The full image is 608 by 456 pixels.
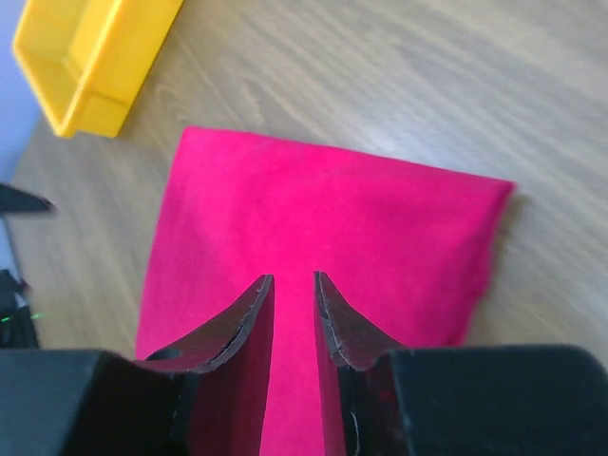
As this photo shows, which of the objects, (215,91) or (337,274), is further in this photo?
(215,91)

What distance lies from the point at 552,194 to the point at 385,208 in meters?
0.09

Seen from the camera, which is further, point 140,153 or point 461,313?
point 140,153

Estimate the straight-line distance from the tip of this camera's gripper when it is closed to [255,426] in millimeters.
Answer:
59

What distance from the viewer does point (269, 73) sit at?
12.41 inches

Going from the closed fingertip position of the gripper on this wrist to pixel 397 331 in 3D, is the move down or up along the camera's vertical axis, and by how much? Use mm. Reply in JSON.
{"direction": "down", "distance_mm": 39}

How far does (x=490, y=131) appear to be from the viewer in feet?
0.70

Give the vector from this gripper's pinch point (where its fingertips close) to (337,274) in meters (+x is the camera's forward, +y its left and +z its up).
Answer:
(0.098, -0.026, -0.009)

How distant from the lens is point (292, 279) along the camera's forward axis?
0.26 metres

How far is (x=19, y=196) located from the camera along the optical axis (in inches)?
9.38

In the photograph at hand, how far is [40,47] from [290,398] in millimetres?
580

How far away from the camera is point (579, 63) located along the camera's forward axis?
0.631ft

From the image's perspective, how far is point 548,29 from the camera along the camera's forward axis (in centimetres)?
20.2

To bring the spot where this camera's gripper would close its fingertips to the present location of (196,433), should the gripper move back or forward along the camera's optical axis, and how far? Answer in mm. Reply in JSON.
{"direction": "back", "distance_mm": 92}

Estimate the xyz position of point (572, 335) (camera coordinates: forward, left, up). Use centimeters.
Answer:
(18.3, -13.2, -5.2)

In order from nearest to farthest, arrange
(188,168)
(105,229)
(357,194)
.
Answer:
1. (357,194)
2. (188,168)
3. (105,229)

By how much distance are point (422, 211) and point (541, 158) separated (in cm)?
6.7

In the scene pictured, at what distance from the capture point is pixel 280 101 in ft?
1.00

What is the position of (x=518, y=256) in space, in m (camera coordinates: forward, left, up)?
(0.200, -0.114, -0.013)

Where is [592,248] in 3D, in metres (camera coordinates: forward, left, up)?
(0.182, -0.141, -0.009)

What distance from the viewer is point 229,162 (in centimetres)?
30.8

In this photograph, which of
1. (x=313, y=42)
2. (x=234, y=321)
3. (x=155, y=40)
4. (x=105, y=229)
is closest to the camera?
(x=234, y=321)

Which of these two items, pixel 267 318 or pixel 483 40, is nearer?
pixel 267 318

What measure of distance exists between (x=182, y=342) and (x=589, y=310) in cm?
19.3

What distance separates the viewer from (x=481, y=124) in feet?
0.71

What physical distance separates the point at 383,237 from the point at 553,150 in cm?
10.1

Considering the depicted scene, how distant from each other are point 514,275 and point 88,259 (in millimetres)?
456
